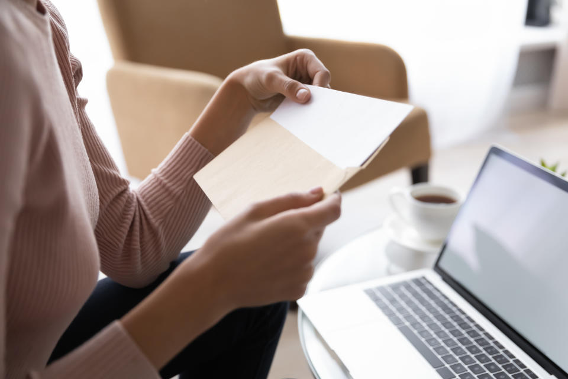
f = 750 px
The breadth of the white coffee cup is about 101 mm.
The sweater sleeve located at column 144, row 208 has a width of 145 mm.
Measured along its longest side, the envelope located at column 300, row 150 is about 243 mm.
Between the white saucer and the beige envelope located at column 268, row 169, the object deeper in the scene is the white saucer.
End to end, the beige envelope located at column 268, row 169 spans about 213 mm.
